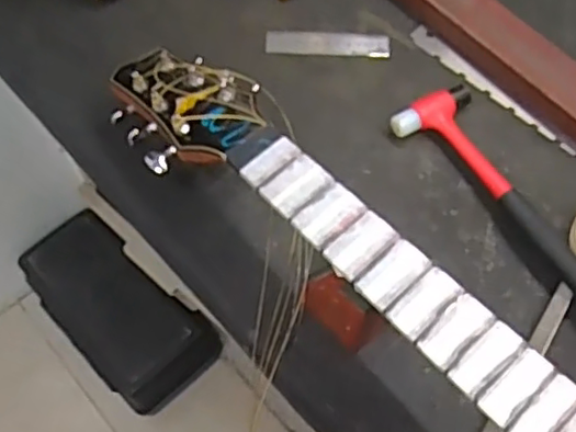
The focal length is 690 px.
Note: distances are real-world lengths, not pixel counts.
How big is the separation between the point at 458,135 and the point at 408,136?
45mm

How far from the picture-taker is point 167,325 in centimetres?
117.3

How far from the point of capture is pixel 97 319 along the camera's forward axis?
4.004 feet

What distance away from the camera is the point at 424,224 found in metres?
0.585

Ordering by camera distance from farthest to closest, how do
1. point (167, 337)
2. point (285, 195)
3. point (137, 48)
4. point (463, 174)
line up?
point (167, 337) → point (137, 48) → point (463, 174) → point (285, 195)

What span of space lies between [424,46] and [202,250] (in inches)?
11.47

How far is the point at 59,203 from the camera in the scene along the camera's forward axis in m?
1.367

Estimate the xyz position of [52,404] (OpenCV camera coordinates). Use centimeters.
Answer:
(-43.9, 35.1, 132.5)

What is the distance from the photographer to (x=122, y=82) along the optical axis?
59.5cm

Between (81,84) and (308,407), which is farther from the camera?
(81,84)

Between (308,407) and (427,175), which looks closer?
(308,407)

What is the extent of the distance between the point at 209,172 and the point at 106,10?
219mm

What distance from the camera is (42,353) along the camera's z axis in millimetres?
1352

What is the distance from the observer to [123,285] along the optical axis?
119.0 centimetres

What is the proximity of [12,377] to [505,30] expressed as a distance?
3.666 ft

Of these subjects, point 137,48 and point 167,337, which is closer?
point 137,48

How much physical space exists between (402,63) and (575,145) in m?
0.179

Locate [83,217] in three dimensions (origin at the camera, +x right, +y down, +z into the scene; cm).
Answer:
(-36.1, 0.3, 125.2)

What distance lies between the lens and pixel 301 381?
0.535 metres

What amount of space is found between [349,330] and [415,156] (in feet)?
0.577

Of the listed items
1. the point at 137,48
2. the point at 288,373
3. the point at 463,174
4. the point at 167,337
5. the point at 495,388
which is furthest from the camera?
the point at 167,337

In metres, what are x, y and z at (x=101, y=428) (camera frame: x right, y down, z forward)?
(-0.340, 0.388, 1.292)

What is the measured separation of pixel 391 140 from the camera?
2.054ft
